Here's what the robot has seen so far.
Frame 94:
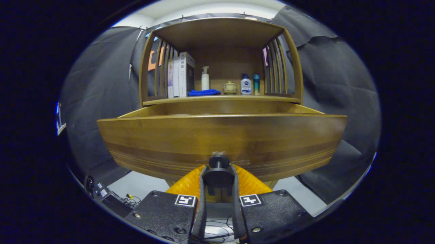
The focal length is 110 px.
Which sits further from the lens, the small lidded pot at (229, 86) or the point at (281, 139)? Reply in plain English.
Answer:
It would be the small lidded pot at (229, 86).
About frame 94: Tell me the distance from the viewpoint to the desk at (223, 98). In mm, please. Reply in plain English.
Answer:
About 302 millimeters from the camera.
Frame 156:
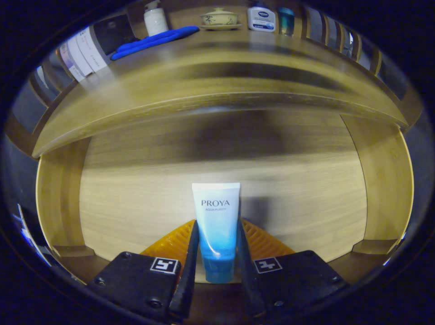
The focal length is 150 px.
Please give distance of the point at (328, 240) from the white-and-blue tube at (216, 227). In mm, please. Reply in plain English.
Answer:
I get 158 millimeters.
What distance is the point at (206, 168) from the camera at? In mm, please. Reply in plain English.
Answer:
Somewhere near 174 millimeters.
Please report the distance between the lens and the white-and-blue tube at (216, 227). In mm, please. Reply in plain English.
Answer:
It's about 125 millimeters away.
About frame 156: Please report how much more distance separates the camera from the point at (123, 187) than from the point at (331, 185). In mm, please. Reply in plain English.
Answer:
Close to 27 millimeters.
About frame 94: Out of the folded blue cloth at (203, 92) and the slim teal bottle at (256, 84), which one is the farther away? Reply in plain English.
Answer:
The slim teal bottle, I'd say.
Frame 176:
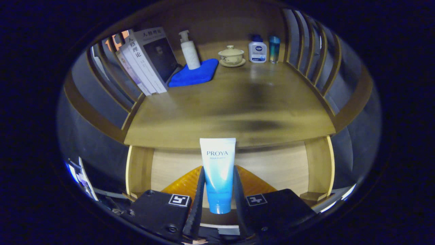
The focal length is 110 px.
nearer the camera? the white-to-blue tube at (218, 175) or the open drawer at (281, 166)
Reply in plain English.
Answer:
The white-to-blue tube is closer.
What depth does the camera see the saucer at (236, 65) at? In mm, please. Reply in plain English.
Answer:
Estimated at 300 millimeters.
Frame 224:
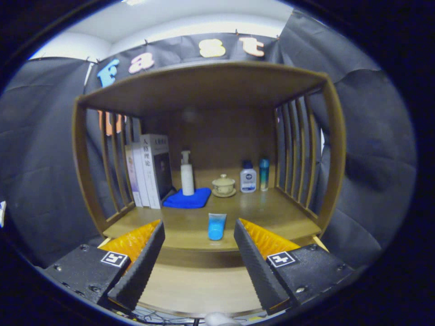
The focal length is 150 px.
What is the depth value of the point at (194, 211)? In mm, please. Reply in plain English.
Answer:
About 417 millimeters from the camera.
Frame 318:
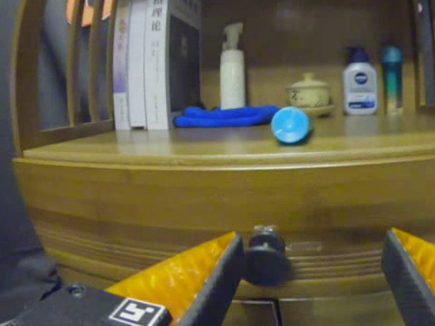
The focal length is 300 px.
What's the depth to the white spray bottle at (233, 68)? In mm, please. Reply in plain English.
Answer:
The depth is 505 millimeters.
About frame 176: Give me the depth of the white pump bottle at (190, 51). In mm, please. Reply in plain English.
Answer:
266 millimeters or so.
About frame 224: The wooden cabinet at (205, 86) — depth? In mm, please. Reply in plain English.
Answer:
The depth is 288 millimeters.
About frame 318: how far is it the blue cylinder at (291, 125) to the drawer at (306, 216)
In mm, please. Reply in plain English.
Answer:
I'd say 87 millimeters.
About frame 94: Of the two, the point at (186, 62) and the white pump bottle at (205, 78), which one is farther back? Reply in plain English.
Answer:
The white pump bottle at (205, 78), I'd say.
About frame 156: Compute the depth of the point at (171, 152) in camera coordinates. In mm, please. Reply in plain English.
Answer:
186 millimeters or so.
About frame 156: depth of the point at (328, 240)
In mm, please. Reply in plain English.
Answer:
The camera is 120 millimeters from the point at (328, 240).
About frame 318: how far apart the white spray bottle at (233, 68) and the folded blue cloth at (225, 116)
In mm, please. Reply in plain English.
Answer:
It comes to 133 millimeters.
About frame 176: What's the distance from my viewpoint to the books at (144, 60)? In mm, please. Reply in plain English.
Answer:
Roughly 179 millimeters.
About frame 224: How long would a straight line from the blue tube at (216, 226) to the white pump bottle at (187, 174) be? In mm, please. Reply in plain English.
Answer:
Just about 291 millimeters.
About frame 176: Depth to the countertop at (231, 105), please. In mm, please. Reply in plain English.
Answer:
Approximately 222 millimeters.
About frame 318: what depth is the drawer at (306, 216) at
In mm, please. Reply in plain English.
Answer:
Close to 210 millimeters.
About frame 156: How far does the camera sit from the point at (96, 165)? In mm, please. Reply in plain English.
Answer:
The depth is 192 millimeters.
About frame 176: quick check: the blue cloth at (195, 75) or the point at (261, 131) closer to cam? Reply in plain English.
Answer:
The point at (261, 131) is closer.
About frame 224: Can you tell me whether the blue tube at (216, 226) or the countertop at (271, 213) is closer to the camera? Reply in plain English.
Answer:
The blue tube is nearer.
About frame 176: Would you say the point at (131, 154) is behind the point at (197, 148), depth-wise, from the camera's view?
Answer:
yep
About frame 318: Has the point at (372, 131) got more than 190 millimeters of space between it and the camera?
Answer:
yep
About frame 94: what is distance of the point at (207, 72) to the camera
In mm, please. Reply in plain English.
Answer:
It's 567 millimeters away.
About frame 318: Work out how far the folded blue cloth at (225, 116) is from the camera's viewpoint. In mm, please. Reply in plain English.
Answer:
434 millimeters or so.
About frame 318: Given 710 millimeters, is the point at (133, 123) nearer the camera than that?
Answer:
yep
